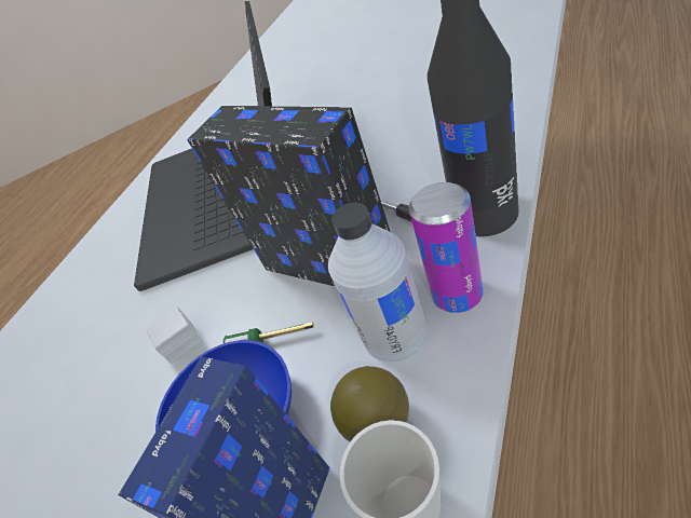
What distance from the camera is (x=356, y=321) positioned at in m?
0.450

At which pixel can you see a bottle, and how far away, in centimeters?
(376,285), 40.2 centimeters

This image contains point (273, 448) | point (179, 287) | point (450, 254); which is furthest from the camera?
point (179, 287)

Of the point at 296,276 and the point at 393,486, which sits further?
the point at 296,276

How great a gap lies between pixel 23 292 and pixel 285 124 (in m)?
2.181

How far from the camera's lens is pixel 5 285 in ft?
7.289

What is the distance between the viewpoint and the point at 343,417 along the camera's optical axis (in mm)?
395

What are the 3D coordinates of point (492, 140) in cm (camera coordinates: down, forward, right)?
(-11.3, 46.9, 14.1)

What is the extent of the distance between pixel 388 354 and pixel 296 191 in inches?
7.08

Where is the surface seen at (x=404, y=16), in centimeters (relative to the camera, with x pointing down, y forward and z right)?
(-51.6, 104.5, 12.5)

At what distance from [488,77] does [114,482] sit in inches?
20.39

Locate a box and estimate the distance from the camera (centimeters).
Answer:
(288, 179), 45.8 centimeters

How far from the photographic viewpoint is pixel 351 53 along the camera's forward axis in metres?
0.997

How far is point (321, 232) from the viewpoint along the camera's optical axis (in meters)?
0.500

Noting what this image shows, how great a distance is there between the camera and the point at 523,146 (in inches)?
25.47

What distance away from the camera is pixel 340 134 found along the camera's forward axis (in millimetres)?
429

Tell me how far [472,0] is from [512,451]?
101.5 cm

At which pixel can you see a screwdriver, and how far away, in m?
(261, 336), 0.535 m

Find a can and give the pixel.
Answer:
(448,245)

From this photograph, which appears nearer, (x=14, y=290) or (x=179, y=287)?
(x=179, y=287)

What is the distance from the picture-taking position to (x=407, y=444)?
369 mm
